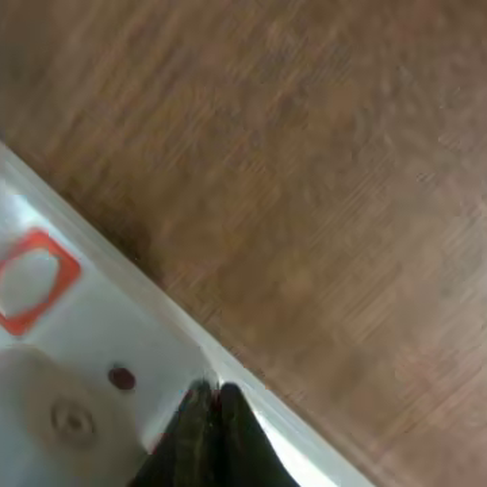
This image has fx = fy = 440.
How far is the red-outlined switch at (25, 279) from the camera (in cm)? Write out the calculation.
Physical size ≈ 1.5 cm
Opposite edges: (4, 260), (52, 305)
Size in the image = √((52 - 4)² + (305 - 260)²) = 66 px
Distance = focal length · physical size / size in the image = 440 · 1.5 / 66 = 10.0 cm
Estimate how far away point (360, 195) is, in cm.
11.0
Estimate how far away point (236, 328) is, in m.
0.120
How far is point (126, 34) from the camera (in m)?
0.115
